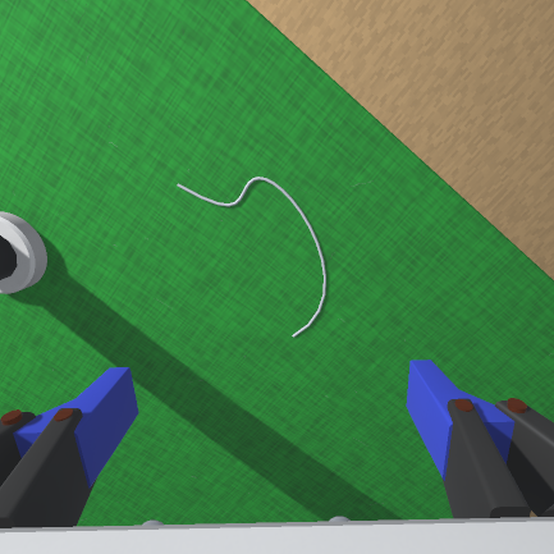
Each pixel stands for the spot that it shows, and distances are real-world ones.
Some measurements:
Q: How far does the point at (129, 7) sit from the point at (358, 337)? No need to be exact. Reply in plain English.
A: The estimated distance from the point at (129, 7) to the point at (358, 337) is 16 in.
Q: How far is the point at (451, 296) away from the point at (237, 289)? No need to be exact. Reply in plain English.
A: The segment joining the point at (451, 296) and the point at (237, 289) has a length of 10 in.
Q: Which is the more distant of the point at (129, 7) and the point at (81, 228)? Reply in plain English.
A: When the point at (129, 7) and the point at (81, 228) are compared by camera distance, the farther is the point at (81, 228).
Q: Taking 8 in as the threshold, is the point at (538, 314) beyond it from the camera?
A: Yep.
